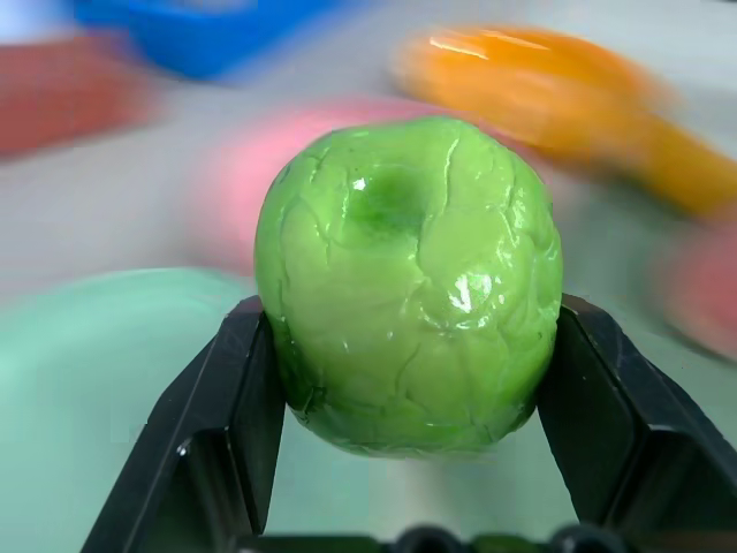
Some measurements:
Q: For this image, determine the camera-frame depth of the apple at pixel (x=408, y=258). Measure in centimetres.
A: 7
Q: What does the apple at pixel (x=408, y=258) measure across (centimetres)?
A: 5
